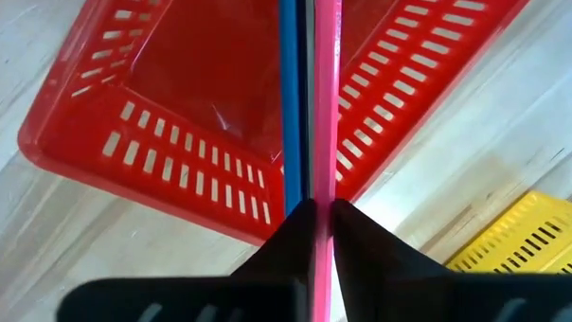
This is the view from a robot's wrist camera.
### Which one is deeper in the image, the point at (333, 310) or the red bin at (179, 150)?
The point at (333, 310), it's more distant.

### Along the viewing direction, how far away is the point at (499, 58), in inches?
The point at (499, 58) sits about 7.5 inches away.

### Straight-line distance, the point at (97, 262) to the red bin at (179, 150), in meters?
It comes to 0.097 meters.

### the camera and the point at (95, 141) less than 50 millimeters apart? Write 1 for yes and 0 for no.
0

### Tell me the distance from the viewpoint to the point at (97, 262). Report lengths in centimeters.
Estimated at 17.7 centimeters.

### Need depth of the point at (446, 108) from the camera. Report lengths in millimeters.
The point at (446, 108) sits about 197 millimeters away.

